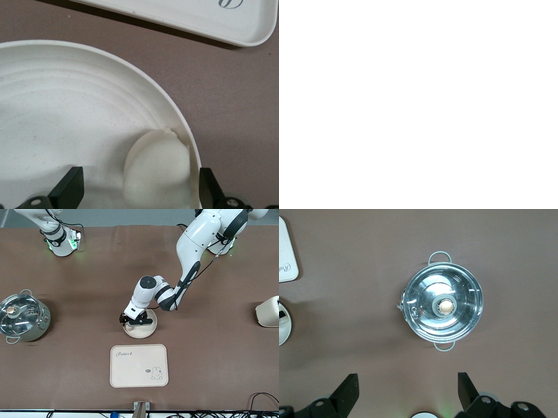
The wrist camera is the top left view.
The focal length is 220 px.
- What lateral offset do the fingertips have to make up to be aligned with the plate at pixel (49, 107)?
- 6.0 cm left
